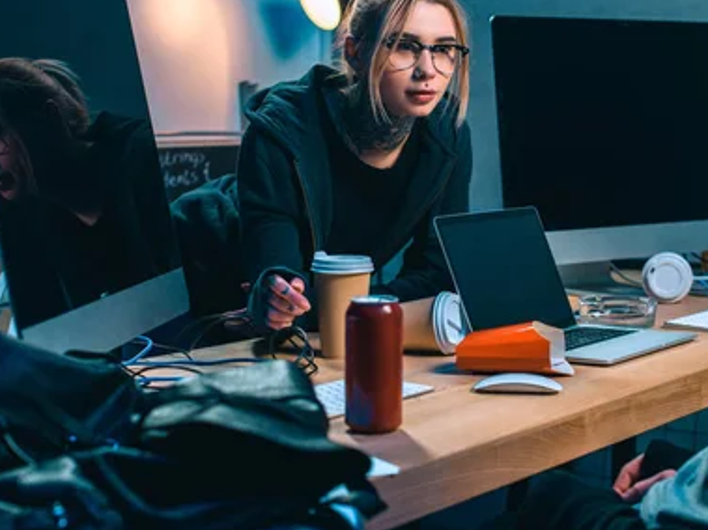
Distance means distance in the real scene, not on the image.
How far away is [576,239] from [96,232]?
1043 mm

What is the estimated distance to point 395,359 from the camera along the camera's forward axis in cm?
115

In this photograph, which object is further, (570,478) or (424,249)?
(424,249)

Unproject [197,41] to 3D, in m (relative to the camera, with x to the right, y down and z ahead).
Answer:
(-0.51, -0.73, 3.40)

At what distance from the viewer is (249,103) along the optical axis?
2.09 metres

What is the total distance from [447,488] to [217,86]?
8.49 feet

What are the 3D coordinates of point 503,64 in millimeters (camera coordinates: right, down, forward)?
(284, -381, 1962)

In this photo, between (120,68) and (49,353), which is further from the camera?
(120,68)

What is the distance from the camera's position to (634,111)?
2.13 metres

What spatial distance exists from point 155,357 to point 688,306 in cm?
106

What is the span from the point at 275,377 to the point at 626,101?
1.34m

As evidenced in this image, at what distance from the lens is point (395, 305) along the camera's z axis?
1.12m

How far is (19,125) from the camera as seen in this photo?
1.20m

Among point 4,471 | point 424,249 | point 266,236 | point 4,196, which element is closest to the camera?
point 4,471

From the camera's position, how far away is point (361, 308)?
3.63 feet

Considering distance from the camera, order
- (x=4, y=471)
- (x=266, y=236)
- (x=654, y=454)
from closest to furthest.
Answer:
(x=4, y=471) < (x=654, y=454) < (x=266, y=236)

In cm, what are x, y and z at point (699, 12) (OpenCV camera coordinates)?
(88, -64, 260)

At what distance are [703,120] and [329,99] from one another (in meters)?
0.82

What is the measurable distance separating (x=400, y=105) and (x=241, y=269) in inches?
17.6

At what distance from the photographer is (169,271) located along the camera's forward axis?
1.58 meters

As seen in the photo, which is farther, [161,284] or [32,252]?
[161,284]

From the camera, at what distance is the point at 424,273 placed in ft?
6.92

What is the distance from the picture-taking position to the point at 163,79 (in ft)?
10.8
